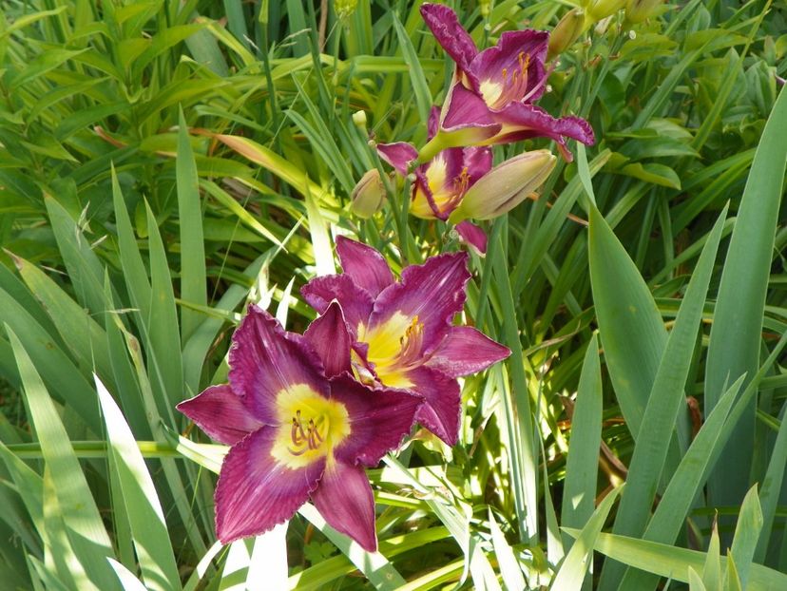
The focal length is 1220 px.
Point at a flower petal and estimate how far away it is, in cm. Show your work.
Pixel: (259, 488)
Endpoints: (216, 532), (322, 457)
Span in the image = sqrt((322 - 216)**2 + (532 - 457)**2) = 130 px
Actual span ~ 7.6 cm
Depth = focal length * actual span / span in the image = 1220 * 7.6 / 130 = 71.3 cm
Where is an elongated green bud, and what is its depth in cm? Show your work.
Pixel: (505, 186)
Endpoints: (451, 221), (552, 155)
Span in the image = sqrt((552 - 451)**2 + (221 - 155)**2) = 121 px
Actual span ~ 7.6 cm
Depth = focal length * actual span / span in the image = 1220 * 7.6 / 121 = 76.6 cm
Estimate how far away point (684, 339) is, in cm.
77.8
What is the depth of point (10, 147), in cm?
102.8
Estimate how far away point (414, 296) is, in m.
0.786
